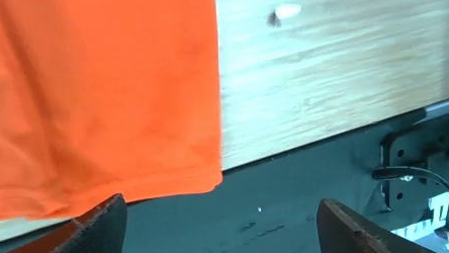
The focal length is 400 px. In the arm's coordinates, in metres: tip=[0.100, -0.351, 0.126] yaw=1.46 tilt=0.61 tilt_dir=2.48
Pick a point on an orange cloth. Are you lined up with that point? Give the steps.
Orange cloth: at (65, 74)
Where the gripper would land, going straight down: (167, 134)
Gap right in the picture ≈ -0.052 m
Gap up in the picture ≈ 0.037 m
Picture right, in the arm's axes = (cos(yaw), sin(yaw)) = (cos(1.46), sin(1.46)) = (0.111, 0.994)
Picture up, in the arm's axes = (-sin(yaw), cos(yaw)) = (-0.994, 0.111)
Move = gap right * picture right + gap up * picture up = -0.052 * (0.111, 0.994) + 0.037 * (-0.994, 0.111) = (-0.043, -0.048) m
Goal = tip + move = (0.100, -0.351) + (-0.043, -0.048) = (0.057, -0.399) m
Length of the move = sqrt((-0.043)^2 + (-0.048)^2) = 0.064 m
Lined up (within 0.02 m)? 0.064 >= 0.02, so no
